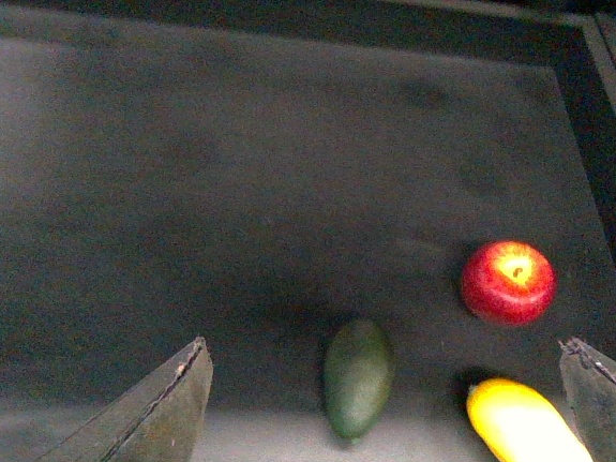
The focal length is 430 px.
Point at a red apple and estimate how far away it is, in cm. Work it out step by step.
Pixel: (509, 282)
Endpoints: (461, 282), (556, 282)
Size in pixels = 556 - 461 = 95 px
Physical size ≈ 7.9 cm
Distance = focal length · physical size / size in pixels = 430 · 7.9 / 95 = 35.8 cm
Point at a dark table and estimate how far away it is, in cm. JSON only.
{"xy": [215, 164], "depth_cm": 46.6}
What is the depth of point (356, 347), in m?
0.338
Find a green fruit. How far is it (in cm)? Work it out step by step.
Pixel: (359, 378)
Endpoints: (352, 442), (361, 319)
Size in pixels = √((361 - 352)² + (442 - 319)²) = 123 px
Physical size ≈ 9.6 cm
Distance = focal length · physical size / size in pixels = 430 · 9.6 / 123 = 33.6 cm
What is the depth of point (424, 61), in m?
0.579
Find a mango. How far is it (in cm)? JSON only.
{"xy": [535, 443], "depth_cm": 31.6}
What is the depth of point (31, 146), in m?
0.453
